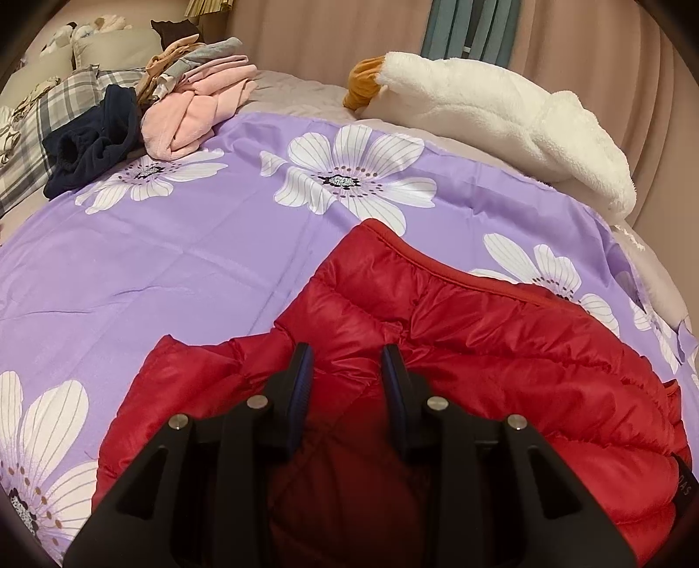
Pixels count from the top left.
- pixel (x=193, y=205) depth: 9.4 inches
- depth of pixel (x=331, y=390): 4.5 inches
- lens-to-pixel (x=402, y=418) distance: 2.8 inches
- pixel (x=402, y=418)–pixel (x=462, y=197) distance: 12.0 inches
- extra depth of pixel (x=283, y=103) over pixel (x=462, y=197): 6.4 inches
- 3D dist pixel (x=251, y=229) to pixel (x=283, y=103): 16.9 inches
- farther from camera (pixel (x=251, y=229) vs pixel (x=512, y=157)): Pixel (x=512, y=157)
